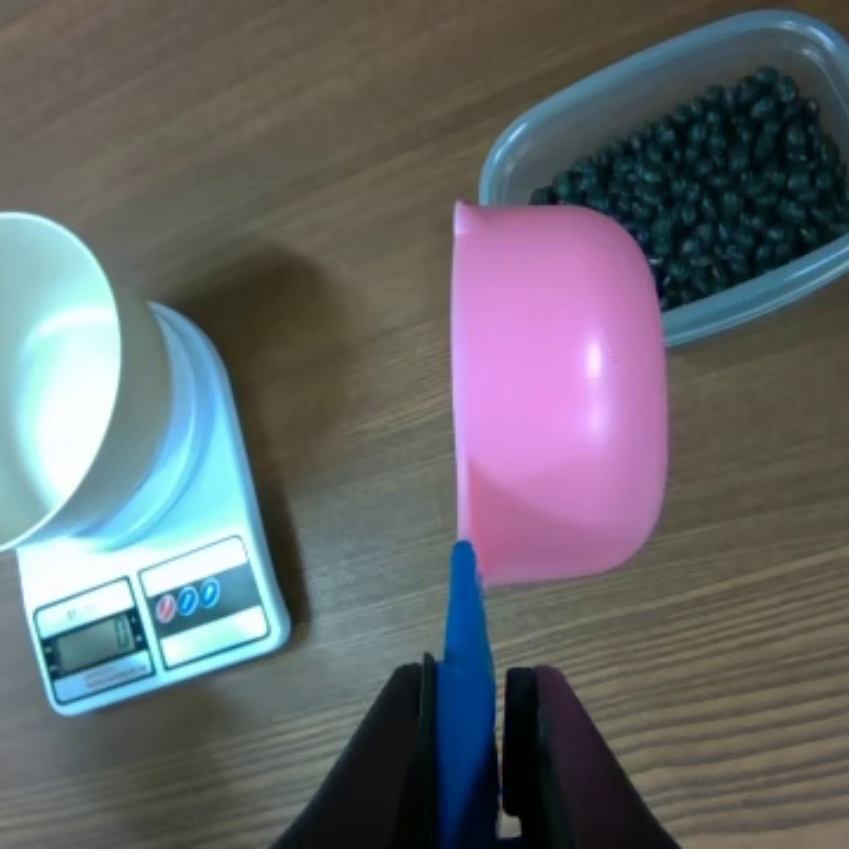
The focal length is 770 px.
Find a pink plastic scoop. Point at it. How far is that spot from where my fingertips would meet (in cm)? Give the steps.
Where the fingertips would meet: at (480, 704), depth: about 9.5 cm
Pink plastic scoop: at (562, 385), depth: about 11.2 cm
Forward = object depth - fingertip depth = 11.2 - 9.5 = 1.7 cm
Right of the fingertips: about 1.2 cm
Down from the fingertips: about -4.0 cm
Straight-line distance = sqrt(forward^2 + right^2 + down^2) = sqrt(1.7^2 + 1.2^2 + (-4.0)^2) = 4.5 cm
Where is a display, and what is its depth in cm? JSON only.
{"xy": [95, 645], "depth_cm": 41.5}
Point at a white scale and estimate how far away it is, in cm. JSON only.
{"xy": [152, 593], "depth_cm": 40.8}
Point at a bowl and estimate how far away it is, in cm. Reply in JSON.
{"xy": [623, 95], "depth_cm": 33.0}
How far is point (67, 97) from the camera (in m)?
0.513
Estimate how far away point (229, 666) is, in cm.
41.2
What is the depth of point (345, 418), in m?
0.415
